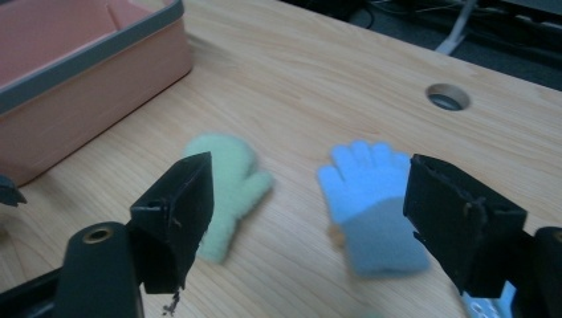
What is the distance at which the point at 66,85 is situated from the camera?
250 mm

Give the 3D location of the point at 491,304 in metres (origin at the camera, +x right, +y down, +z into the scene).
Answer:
(0.143, 0.098, 0.193)

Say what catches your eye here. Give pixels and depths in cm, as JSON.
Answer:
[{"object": "blue glove", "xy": [375, 199], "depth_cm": 24.0}, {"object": "pink tub", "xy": [85, 73], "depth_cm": 25.9}, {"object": "green mitten", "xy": [228, 182], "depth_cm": 24.4}]

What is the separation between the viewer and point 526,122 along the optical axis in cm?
30.8

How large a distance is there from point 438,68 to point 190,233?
39.9 cm

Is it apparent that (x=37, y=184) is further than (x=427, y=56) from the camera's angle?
No

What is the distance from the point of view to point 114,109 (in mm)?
303

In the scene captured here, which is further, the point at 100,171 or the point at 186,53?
the point at 186,53

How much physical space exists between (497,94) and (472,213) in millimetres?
353

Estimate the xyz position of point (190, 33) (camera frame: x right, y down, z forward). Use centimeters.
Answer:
(-13.5, -19.0, 43.3)

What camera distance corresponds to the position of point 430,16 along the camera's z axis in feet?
5.539

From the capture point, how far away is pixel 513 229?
65mm

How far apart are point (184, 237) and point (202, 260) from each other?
0.164 meters

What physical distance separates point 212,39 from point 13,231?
324mm

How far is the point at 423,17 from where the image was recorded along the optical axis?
1.686 metres

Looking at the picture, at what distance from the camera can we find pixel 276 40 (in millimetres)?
418

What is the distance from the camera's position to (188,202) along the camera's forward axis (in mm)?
77

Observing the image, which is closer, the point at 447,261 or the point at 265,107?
the point at 447,261
